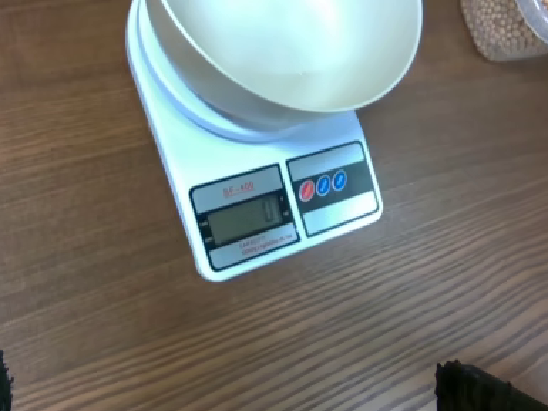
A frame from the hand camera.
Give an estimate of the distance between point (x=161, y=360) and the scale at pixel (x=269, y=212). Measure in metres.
~0.117 metres
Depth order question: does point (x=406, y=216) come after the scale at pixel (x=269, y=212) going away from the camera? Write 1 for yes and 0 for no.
1
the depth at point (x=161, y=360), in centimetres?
~27.7 centimetres
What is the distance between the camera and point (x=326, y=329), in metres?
~0.330 metres
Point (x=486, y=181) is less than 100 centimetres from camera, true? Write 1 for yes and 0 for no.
1
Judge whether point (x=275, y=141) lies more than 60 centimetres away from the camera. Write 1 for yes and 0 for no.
0
